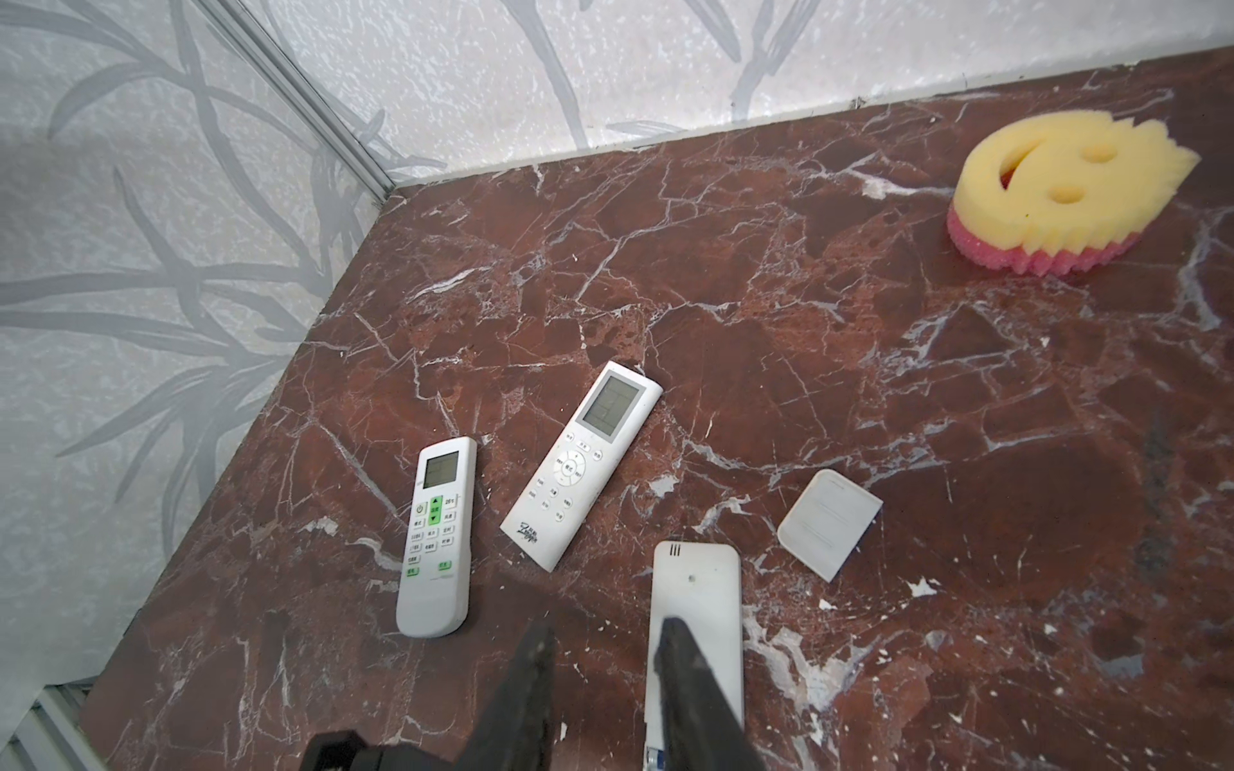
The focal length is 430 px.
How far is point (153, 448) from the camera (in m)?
0.54
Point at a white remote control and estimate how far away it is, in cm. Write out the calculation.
Pixel: (542, 523)
Edges: (525, 550), (635, 372)
Size in pixels = √((635 - 525)² + (550 - 372)²) = 209 px
Actual size ≈ 15.2 cm
Distance = focal length · actual size / size in pixels = 430 · 15.2 / 209 = 31.3 cm
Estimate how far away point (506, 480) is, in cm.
37.2
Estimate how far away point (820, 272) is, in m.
0.35
